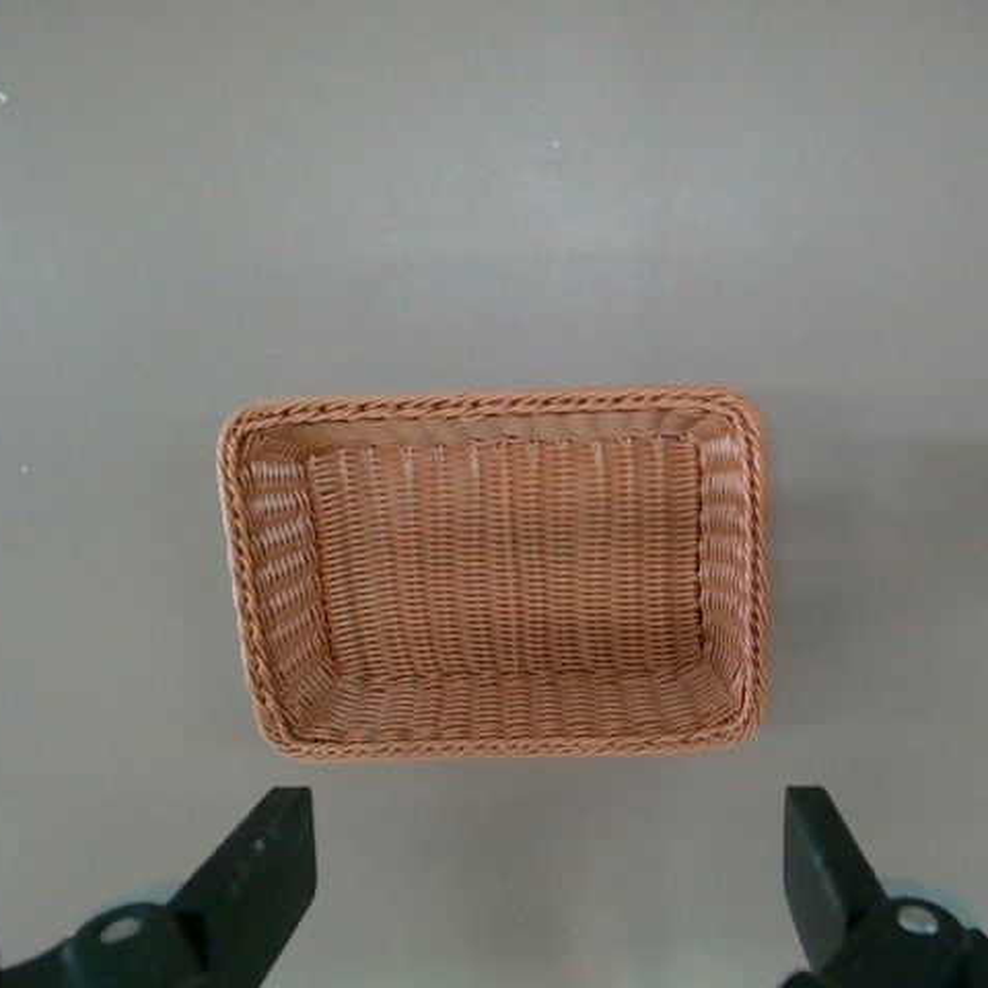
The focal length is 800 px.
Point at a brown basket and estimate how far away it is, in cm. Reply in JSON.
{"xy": [495, 575], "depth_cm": 56.2}
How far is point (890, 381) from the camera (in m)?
0.541
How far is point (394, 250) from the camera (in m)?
0.525
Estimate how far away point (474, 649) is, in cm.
57.4
